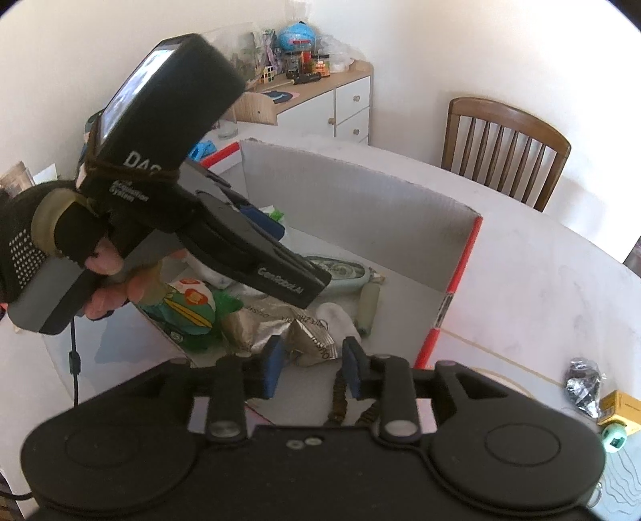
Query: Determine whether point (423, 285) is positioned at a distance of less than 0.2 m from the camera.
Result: no
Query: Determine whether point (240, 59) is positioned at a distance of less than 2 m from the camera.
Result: yes
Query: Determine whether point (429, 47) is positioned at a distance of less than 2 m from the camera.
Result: yes
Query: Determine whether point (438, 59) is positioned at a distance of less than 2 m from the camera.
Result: yes
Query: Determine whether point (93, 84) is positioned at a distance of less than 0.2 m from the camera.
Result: no
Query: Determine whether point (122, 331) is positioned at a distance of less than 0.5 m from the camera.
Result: yes
